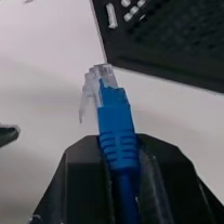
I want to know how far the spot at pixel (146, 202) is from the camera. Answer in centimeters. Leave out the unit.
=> 7.5
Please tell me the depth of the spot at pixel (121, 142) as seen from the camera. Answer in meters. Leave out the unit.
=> 0.087
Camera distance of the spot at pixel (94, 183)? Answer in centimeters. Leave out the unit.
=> 7.1
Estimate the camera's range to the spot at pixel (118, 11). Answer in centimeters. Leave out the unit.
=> 25.5
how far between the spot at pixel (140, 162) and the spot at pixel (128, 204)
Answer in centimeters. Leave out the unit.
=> 0.8
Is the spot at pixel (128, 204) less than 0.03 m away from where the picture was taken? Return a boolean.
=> False
